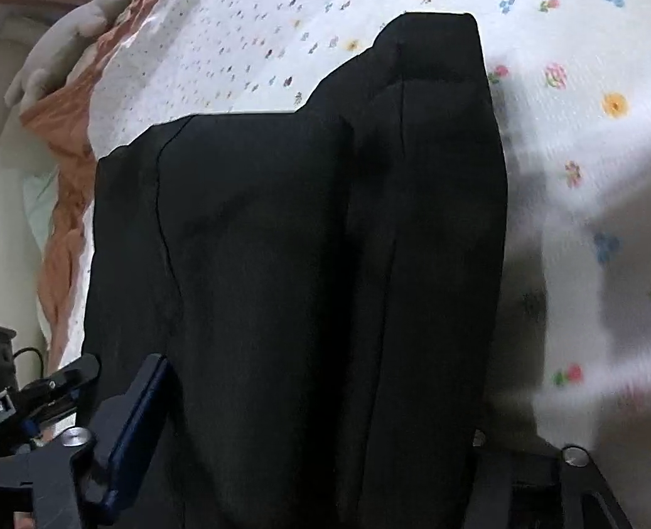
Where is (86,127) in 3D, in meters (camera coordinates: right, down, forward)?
(-0.606, -0.358, 0.818)

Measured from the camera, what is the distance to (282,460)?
0.241ft

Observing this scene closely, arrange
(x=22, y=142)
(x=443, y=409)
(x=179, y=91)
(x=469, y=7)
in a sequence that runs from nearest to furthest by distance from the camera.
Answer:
(x=443, y=409) → (x=469, y=7) → (x=179, y=91) → (x=22, y=142)

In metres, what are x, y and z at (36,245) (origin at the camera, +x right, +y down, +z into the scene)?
(-0.998, -0.067, 1.080)

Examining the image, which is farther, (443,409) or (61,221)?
(61,221)

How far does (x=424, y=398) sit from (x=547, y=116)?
8.4 centimetres

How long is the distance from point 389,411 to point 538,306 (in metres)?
0.055

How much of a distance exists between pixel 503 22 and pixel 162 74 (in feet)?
1.855

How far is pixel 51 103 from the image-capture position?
830 millimetres

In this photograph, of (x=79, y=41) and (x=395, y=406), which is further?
(x=79, y=41)

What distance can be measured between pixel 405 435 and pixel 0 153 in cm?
164.2

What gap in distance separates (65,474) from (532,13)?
0.176 meters

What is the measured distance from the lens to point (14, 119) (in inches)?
42.65

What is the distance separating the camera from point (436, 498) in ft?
0.217

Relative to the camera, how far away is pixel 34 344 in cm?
103.9

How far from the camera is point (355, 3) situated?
0.181 metres

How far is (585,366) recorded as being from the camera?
0.267 feet

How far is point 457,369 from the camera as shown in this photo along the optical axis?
0.072m

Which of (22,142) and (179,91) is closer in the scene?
(179,91)

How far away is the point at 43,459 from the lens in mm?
58

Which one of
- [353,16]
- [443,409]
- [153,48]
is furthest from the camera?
[153,48]

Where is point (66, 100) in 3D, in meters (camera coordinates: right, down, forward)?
(-0.707, -0.467, 0.834)
